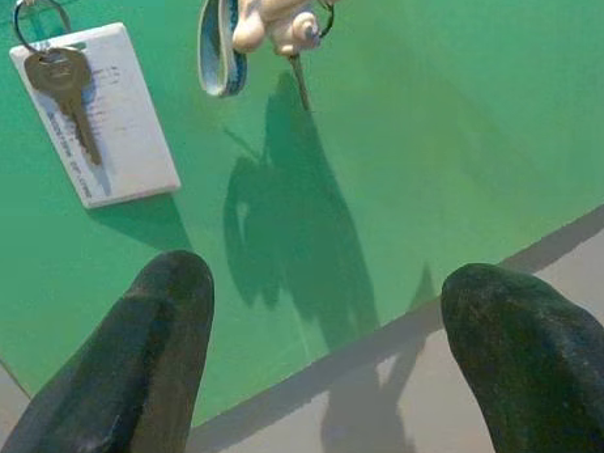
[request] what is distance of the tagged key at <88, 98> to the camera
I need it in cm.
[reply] 23.4 centimetres.
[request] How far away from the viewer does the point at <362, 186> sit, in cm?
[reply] 34.6 centimetres.
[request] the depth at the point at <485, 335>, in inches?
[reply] 3.4 inches.
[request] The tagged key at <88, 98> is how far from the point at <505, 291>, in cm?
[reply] 20.6 centimetres.
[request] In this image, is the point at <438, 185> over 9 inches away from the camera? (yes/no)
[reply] Yes.
